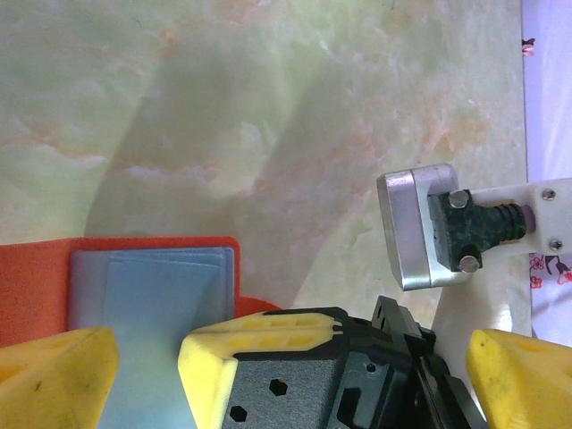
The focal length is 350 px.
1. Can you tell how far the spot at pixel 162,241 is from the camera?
~5.9 in
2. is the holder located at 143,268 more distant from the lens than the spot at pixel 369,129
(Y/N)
N
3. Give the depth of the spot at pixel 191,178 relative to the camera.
~6.3 in
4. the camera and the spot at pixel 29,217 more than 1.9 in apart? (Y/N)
Y
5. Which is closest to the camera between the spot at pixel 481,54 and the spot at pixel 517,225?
the spot at pixel 517,225
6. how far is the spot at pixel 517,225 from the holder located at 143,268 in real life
~5.3 in
